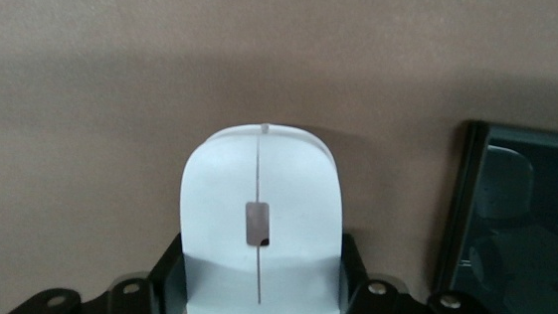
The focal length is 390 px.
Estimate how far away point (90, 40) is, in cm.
15.0
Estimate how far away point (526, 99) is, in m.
0.145
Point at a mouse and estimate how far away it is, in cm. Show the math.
Location: (262, 211)
Endpoints: (182, 239), (340, 239)
Apparent span = 340 - 182 = 158 px
Physical span ≈ 5.4 cm
Depth = focal length * physical span / apparent span = 390 * 5.4 / 158 = 13.3 cm
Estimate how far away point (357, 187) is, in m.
0.154
